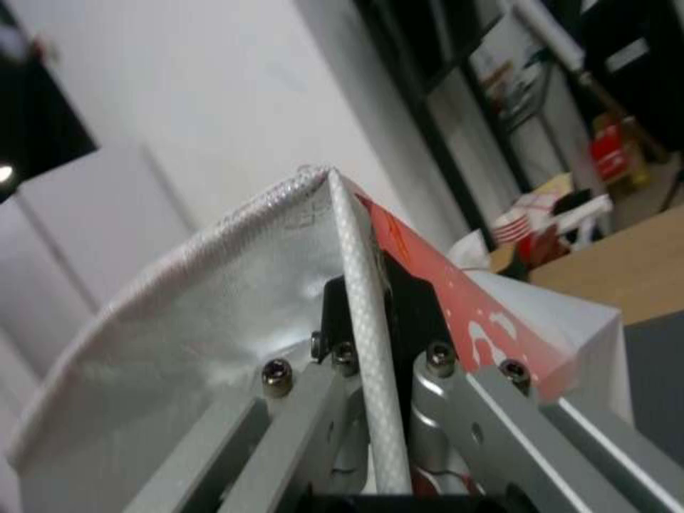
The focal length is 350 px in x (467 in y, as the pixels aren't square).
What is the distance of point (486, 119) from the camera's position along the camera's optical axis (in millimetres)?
1161

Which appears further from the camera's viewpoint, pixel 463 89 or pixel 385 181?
pixel 463 89

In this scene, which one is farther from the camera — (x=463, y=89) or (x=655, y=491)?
(x=463, y=89)

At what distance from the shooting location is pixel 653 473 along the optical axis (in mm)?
61

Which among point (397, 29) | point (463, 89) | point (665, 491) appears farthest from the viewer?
point (463, 89)

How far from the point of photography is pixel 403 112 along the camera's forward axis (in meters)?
0.996

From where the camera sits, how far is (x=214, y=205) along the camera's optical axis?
4.409 ft

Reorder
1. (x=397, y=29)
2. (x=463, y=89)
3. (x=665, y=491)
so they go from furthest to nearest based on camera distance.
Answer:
(x=463, y=89), (x=397, y=29), (x=665, y=491)

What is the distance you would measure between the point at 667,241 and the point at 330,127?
0.737m

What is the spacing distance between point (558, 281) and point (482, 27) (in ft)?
1.910

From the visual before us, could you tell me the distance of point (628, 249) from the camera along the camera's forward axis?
64.6cm

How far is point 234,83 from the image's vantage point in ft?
3.529

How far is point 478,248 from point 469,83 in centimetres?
56.7

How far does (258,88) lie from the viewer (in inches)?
40.67

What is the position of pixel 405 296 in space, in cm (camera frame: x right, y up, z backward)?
(2.1, -0.9, -11.5)

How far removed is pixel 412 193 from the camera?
0.913 meters

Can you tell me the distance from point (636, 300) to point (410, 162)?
549mm

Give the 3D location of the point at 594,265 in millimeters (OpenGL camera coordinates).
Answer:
(499, -7, -681)

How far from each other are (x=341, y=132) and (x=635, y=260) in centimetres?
67.2

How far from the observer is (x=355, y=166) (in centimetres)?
94.7

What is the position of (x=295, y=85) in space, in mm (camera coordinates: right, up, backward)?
(-135, 367, -965)

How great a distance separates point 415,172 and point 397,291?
86.6cm
